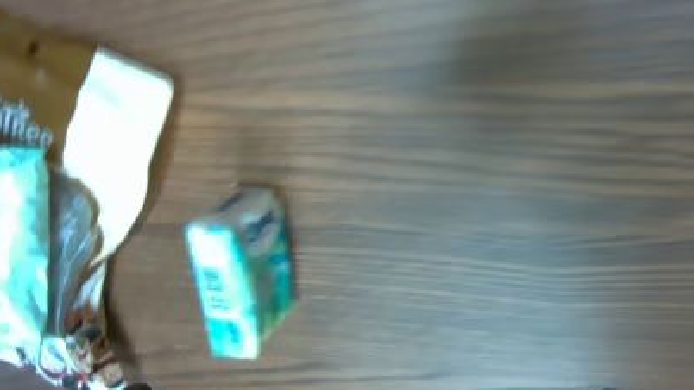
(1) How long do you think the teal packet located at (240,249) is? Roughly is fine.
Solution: 3 in
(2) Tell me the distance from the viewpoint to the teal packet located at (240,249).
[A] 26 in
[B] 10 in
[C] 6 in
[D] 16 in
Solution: [B] 10 in
